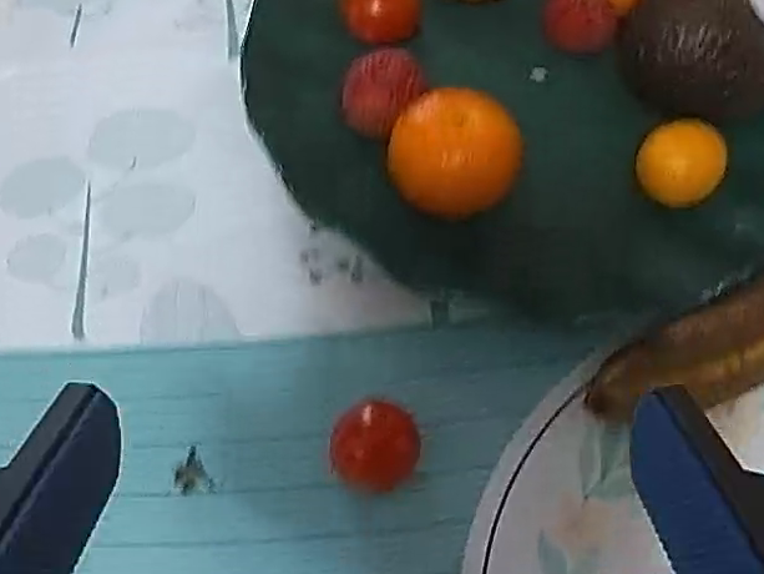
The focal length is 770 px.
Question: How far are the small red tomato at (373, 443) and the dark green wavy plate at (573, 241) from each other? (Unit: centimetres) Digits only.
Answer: 10.9

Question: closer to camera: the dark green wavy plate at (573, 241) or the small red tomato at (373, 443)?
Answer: small red tomato

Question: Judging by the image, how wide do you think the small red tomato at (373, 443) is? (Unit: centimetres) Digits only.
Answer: 2.6

